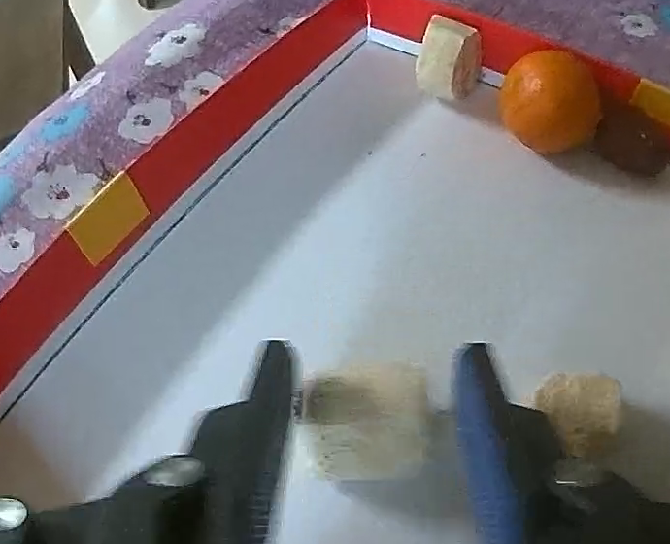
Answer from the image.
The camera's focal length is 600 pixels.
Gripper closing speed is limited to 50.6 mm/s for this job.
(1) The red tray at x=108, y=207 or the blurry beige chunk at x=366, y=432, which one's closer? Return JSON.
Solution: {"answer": "blurry beige chunk"}
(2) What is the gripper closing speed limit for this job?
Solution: The gripper closing speed limit is 50.6 mm/s.
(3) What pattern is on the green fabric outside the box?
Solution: The fabric is purple, with a floral pattern.
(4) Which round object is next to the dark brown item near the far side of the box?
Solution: The orange fruit is next to the dark brown item.
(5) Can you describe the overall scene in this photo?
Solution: A gripper with dark jaws reaches into a shallow white-bottomed box with red sides, with a pale chunk between its jaws. Two more pale chunks, a round orange fruit and a dark brown object are also in the box. A purple floral fabric lies outside it.
